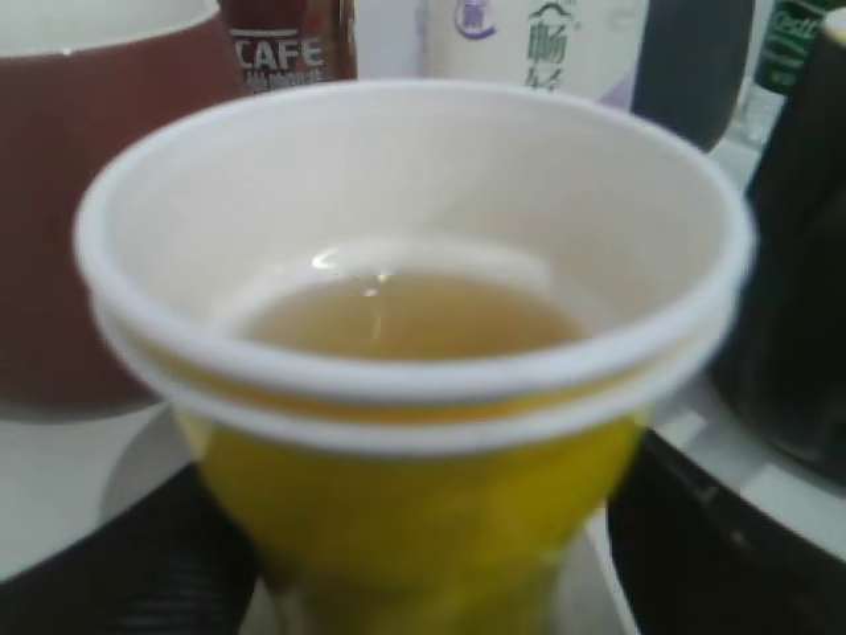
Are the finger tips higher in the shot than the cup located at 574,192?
No.
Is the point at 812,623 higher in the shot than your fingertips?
No.
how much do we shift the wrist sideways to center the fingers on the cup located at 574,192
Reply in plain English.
The lateral offset of the cup located at 574,192 from the gripper fingertips is 20 millimetres right.
